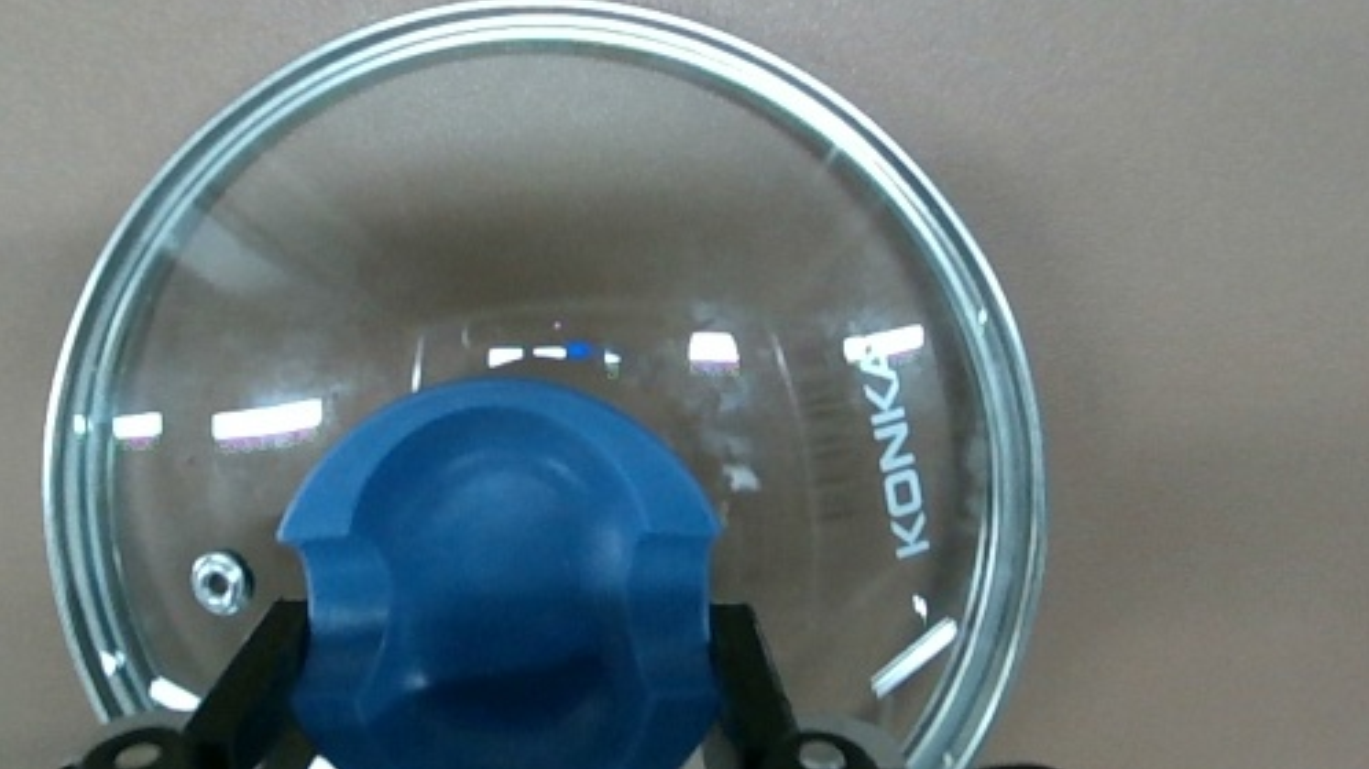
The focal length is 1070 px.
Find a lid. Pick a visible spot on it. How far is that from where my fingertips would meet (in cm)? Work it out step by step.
Where the fingertips would meet: at (510, 653), depth ≈ 16.4 cm
Lid: at (608, 204), depth ≈ 17.9 cm
Forward = object depth - fingertip depth = 17.9 - 16.4 = 1.5 cm
Right of the fingertips ≈ 1.6 cm
Down from the fingertips ≈ -7.0 cm
Distance = √(forward² + right² + down²) = √(1.5² + 1.6² + (-7.0)²) = 7.3 cm
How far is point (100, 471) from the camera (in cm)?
18.4
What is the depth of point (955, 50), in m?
0.181
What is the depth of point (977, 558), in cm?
18.2
